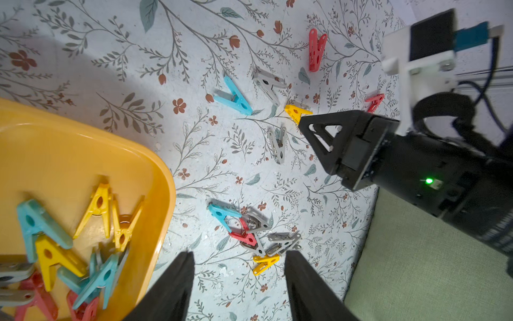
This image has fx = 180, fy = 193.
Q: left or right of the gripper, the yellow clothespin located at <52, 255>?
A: In the photo, the yellow clothespin located at <52, 255> is found to the left of the gripper.
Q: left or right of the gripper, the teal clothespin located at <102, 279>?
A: In the photo, the teal clothespin located at <102, 279> is found to the left of the gripper.
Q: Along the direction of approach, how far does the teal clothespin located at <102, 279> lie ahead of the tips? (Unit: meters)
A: In the gripper's forward direction, the gap from the tips to the teal clothespin located at <102, 279> measures 0.052 meters.
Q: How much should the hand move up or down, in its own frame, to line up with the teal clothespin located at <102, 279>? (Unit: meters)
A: The up/down move of the end effector in its own frame that lines it up with the teal clothespin located at <102, 279> is 0.102 meters down.
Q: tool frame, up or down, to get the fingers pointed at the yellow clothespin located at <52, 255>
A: To aim directly at the yellow clothespin located at <52, 255>, the end effector must shift, in its own frame, down.
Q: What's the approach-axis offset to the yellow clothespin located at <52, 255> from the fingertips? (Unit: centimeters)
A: In the gripper's forward direction, the gap from the tips to the yellow clothespin located at <52, 255> measures 5.3 centimeters.
